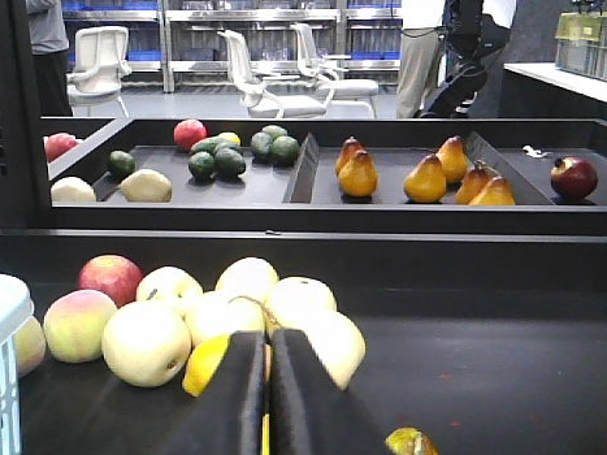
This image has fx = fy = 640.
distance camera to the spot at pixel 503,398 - 63 cm.
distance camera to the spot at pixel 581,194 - 121 cm.
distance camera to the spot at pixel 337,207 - 95 cm.
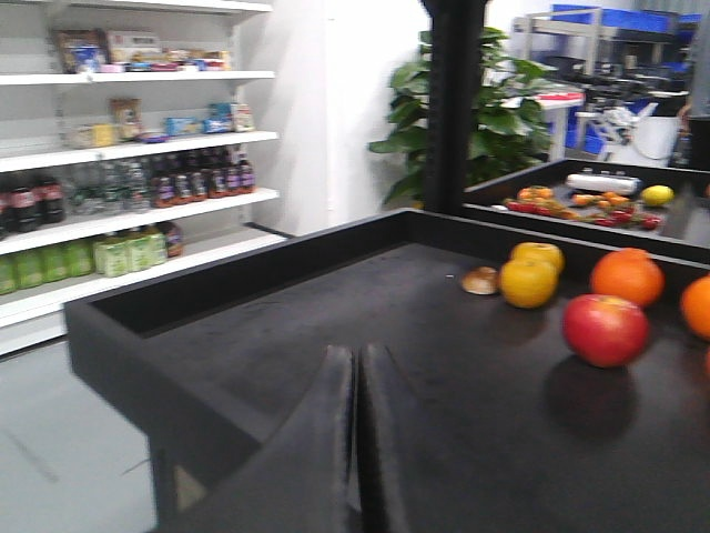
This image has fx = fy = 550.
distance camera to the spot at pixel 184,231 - 293 cm.
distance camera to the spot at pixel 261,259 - 92 cm.
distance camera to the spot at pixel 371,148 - 280 cm.
